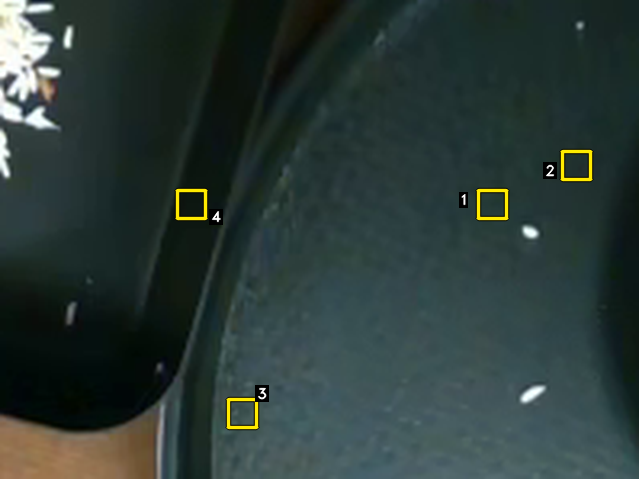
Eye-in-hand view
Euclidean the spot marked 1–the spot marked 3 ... 3.5in.
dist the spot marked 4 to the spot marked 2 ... 4.1in.
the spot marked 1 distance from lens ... 11.6in.
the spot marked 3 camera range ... 11.3in.
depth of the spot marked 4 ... 10.5in.
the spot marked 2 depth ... 11.7in.
